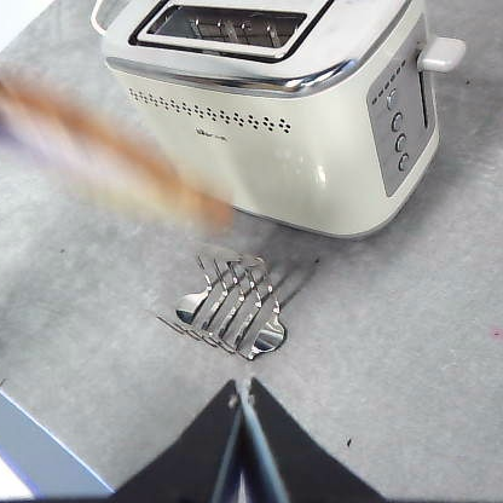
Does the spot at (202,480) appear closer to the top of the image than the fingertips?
No.

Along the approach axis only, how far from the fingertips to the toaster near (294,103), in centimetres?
26.1 cm forward.

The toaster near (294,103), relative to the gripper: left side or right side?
I'd say right.

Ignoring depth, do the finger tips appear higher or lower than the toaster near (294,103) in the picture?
The finger tips are lower in the picture.

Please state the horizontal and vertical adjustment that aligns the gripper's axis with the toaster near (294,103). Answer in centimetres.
You'd move 3.2 cm right and 5.6 cm up.

